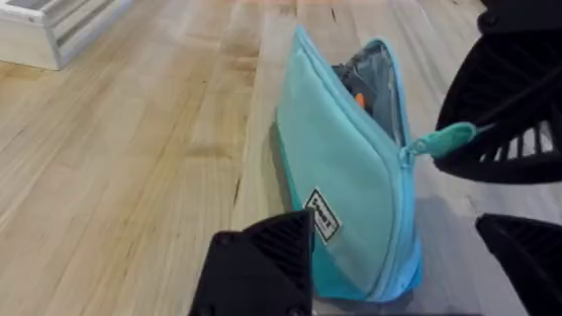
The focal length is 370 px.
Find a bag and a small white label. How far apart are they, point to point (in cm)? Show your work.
Bag: at (348, 148), depth ≈ 22.0 cm
Small white label: at (328, 223), depth ≈ 23.7 cm
Offset in the image plane ≈ 4.8 cm
Depth offset = 23.7 − 22.0 = 1.7 cm
Straight-line distance = √(offset in the image plane² + depth offset²) = √(4.8² + 1.7²) = 5.1 cm
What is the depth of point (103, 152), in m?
0.294
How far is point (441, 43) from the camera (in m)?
0.594
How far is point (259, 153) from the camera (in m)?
0.329
